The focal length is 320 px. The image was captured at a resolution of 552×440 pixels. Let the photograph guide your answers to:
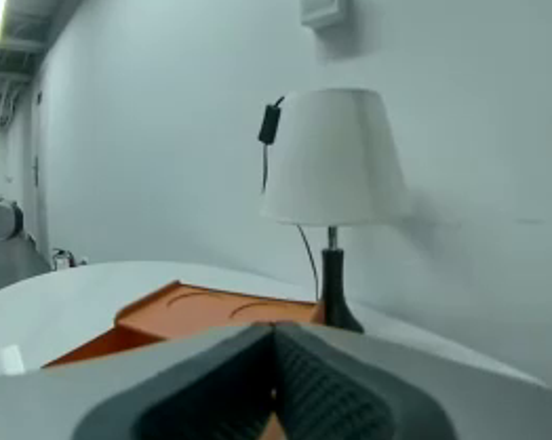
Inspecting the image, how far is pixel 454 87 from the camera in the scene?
0.429 meters

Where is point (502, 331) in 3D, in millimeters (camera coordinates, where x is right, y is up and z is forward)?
(346, -185, 432)

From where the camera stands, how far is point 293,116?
40.1 centimetres

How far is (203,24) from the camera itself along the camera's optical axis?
0.809 meters

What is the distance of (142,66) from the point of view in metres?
1.085

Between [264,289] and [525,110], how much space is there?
583 mm

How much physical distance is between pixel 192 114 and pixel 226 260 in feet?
1.417

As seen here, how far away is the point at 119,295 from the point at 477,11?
84.5 centimetres

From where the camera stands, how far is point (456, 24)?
0.402m

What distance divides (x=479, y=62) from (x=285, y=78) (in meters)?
0.390

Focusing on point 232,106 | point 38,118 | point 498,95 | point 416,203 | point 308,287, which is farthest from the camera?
point 38,118

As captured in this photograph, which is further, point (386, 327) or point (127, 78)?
point (127, 78)

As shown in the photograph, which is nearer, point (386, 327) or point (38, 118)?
point (386, 327)

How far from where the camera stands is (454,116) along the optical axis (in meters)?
0.438

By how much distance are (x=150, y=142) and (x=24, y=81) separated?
12.692 feet

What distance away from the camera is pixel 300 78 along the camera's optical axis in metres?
0.616

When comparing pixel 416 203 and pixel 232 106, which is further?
pixel 232 106

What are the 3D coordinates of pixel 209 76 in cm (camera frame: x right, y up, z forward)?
(-18.7, 39.4, 81.3)

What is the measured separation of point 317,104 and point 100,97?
58.87 inches

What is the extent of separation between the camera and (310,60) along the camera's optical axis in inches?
23.31

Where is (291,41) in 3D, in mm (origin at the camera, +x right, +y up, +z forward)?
(34, 384, 614)

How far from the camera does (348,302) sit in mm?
611

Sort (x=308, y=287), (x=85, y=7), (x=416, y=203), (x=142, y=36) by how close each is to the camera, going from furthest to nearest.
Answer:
(x=85, y=7)
(x=142, y=36)
(x=308, y=287)
(x=416, y=203)
